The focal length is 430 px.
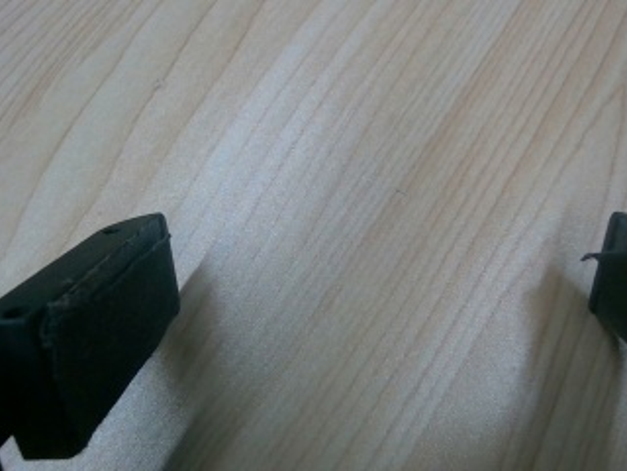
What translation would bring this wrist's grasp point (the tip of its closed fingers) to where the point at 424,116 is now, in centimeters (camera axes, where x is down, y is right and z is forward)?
(-3.4, 1.0, 0.3)

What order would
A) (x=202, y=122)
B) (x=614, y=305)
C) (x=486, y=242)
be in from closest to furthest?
1. (x=614, y=305)
2. (x=486, y=242)
3. (x=202, y=122)

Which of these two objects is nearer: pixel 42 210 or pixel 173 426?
pixel 173 426

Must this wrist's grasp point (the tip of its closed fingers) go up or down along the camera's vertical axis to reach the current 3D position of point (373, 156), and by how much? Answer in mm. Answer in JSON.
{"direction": "up", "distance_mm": 23}

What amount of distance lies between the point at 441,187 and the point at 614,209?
0.043m

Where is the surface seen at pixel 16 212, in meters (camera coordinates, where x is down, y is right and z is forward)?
(-0.006, -0.073, 0.112)

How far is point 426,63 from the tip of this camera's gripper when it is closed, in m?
0.054

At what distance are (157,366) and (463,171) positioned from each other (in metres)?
0.085

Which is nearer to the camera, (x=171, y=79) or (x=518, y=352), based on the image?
(x=518, y=352)

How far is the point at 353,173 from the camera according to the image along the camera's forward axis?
4.27 inches

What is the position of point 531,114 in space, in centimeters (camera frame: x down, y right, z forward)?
(-3.3, 6.0, 11.1)

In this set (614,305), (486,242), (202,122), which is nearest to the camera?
(614,305)

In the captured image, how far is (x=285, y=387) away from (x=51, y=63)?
0.115 meters

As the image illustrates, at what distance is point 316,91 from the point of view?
12.0 cm

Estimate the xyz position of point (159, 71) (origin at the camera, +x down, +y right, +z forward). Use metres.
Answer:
(-0.047, -0.044, 0.127)

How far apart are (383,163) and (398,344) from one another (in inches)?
1.80

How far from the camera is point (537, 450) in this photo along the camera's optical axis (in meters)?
0.081

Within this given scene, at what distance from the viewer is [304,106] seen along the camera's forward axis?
11.8 centimetres

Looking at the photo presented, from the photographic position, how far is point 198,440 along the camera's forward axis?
88 mm

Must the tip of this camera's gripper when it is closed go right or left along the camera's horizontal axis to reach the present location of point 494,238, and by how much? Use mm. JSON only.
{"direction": "right", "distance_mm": 23}

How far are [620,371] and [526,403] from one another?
2.2 cm

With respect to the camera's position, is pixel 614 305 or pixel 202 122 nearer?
pixel 614 305

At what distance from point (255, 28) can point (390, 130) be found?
0.055m

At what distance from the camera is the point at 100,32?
0.442 ft

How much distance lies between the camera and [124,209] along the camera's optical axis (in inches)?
4.33

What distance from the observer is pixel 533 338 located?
0.089 m

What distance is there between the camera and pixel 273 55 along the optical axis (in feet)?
0.413
